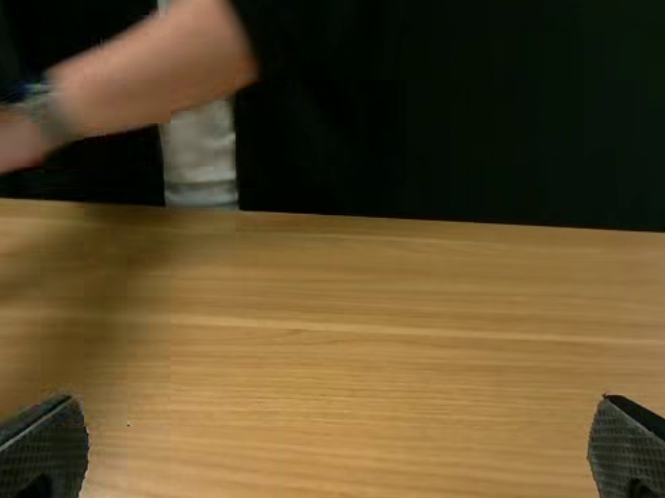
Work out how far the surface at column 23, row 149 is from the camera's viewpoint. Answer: Roughly 40.8 cm.
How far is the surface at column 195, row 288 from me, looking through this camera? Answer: Roughly 47.9 cm.
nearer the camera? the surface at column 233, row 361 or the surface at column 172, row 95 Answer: The surface at column 233, row 361.
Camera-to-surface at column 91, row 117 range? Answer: Roughly 42.9 cm.
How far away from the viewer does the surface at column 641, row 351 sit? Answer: Roughly 41.7 cm.
